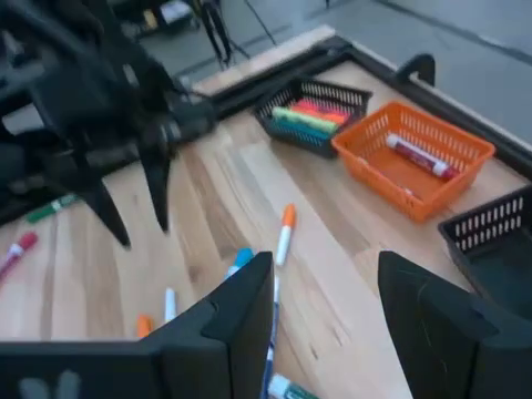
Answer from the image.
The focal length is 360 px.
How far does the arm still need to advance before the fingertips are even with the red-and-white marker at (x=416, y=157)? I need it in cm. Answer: 35.2 cm
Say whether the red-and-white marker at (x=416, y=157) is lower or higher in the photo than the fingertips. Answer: higher
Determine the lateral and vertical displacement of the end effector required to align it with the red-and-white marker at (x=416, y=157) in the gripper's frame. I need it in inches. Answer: right 5.8 in and down 2.1 in
